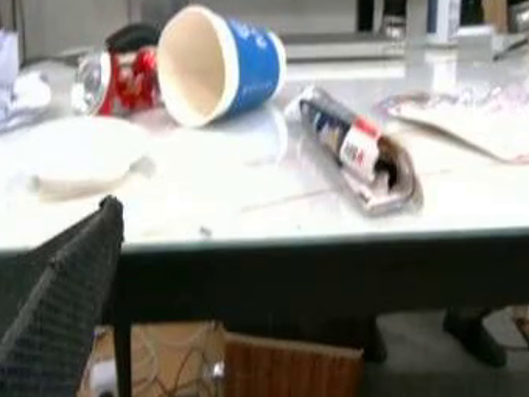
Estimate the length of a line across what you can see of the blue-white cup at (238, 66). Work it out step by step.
Actual span ≈ 13.3 cm
Endpoints: (157, 66), (285, 66)
Span in pixels = 285 - 157 = 128 px
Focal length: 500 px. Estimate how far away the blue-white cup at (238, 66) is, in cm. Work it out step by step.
Distance = focal length * actual span / span in pixels = 500 * 13.3 / 128 = 52.0 cm
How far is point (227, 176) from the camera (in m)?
0.366
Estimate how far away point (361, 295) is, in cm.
30.6
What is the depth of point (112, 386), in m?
1.272
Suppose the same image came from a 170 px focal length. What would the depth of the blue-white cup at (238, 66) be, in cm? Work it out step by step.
Distance = focal length * actual span / span in pixels = 170 * 13.3 / 128 = 17.7 cm
